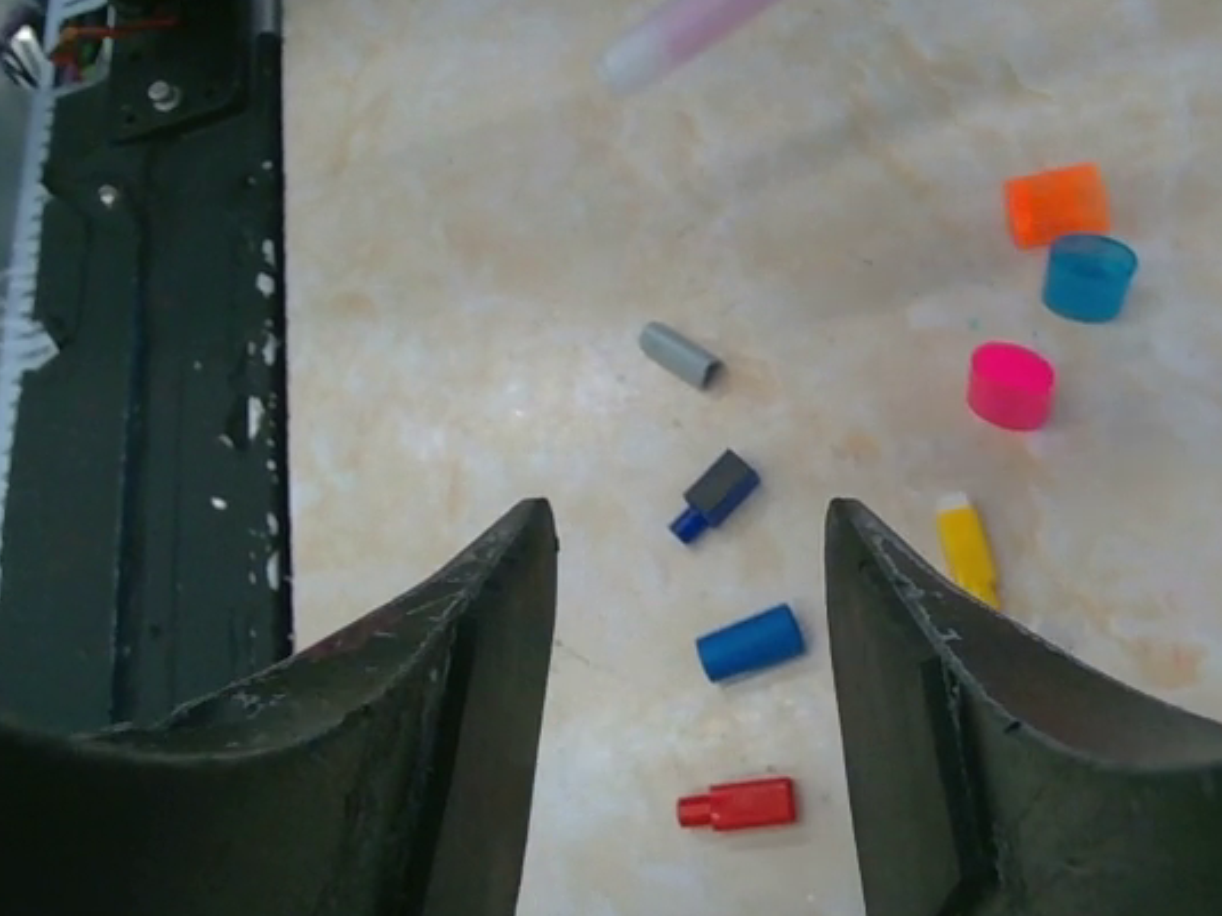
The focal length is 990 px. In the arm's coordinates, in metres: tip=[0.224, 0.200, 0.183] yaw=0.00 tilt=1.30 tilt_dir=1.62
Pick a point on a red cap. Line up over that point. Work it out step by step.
Red cap: pixel (741, 805)
Where the gripper would land: (799, 687)
Gap right in the image ~ -0.017 m
Gap up in the image ~ -0.034 m
Image right, in the arm's axes = (cos(yaw), sin(yaw)) = (cos(0.00), sin(0.00)) = (1.000, 0.000)
Image up, in the arm's axes = (-sin(yaw), cos(yaw)) = (0.000, 1.000)
Move = gap right * image right + gap up * image up = -0.017 * (1.000, 0.000) + (-0.034) * (0.000, 1.000) = (-0.017, -0.034) m
Goal = tip + move = (0.224, 0.200) + (-0.017, -0.034) = (0.207, 0.166) m
Length of the move = sqrt((-0.017)**2 + (-0.034)**2) = 0.038 m
Lined up already (within 0.02 m)? 0.038 >= 0.02, so no
